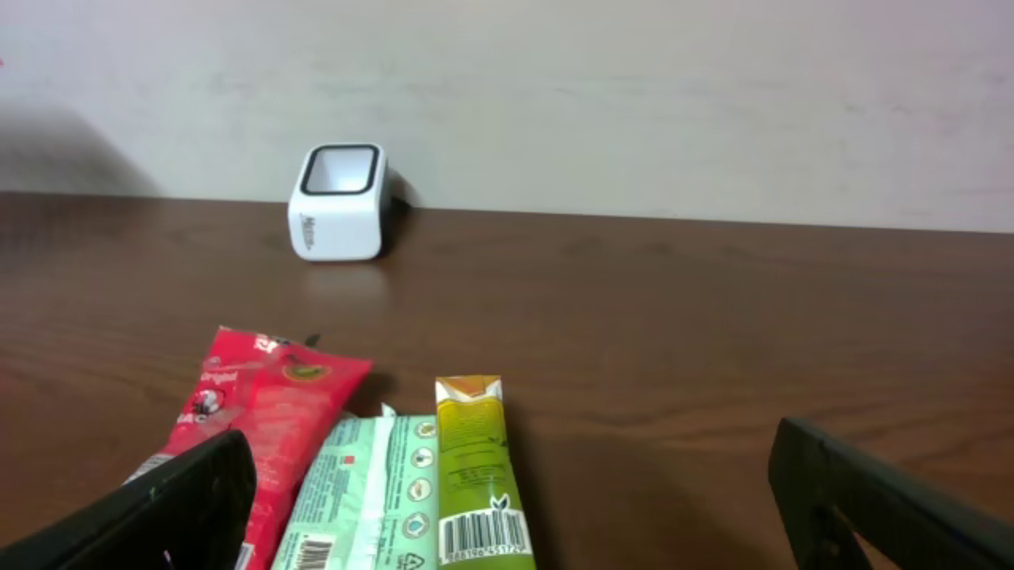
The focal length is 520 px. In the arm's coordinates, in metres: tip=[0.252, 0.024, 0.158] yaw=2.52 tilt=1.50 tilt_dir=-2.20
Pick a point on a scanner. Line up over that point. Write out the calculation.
Scanner: pixel (338, 201)
Spot straight below the gripper: below the image
Gap right in the image: about -0.159 m
Gap up in the image: about 0.398 m
Image right, in the arm's axes = (cos(yaw), sin(yaw)) = (cos(2.52), sin(2.52)) = (-0.813, 0.582)
Image up, in the arm's axes = (-sin(yaw), cos(yaw)) = (-0.582, -0.813)
Move = gap right * image right + gap up * image up = -0.159 * (-0.813, 0.582) + 0.398 * (-0.582, -0.813) = (-0.102, -0.416) m
Goal = tip + move = (0.252, 0.024) + (-0.102, -0.416) = (0.150, -0.392) m
Length of the move = sqrt((-0.102)^2 + (-0.416)^2) = 0.428 m
Lined up before moving (within 0.02 m)? 0.428 >= 0.02, so no
